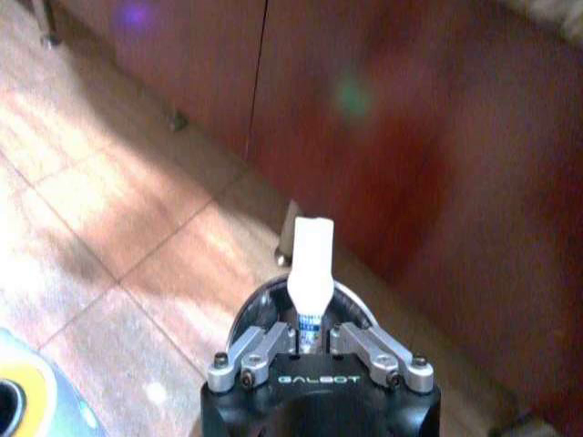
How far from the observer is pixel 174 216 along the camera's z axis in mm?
775

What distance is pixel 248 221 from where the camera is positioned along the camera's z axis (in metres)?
0.828

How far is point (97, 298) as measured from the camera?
61.9 cm

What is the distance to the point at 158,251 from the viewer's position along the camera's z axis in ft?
2.332

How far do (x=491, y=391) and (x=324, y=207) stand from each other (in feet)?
1.896

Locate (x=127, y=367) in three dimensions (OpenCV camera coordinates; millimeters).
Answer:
(-319, 207, 568)

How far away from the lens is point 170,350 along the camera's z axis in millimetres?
603

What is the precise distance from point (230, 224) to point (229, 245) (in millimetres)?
54

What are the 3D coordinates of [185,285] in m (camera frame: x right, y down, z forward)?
(-0.250, 0.106, 0.685)

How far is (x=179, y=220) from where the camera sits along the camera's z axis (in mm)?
773

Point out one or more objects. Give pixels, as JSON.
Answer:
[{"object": "little white bottle", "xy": [310, 264]}]

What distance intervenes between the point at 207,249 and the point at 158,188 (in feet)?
0.655

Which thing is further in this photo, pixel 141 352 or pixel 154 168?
pixel 154 168

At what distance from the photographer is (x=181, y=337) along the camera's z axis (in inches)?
24.52

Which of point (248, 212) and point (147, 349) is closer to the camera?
point (147, 349)

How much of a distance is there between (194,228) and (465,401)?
0.745 metres

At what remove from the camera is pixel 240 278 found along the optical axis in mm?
732
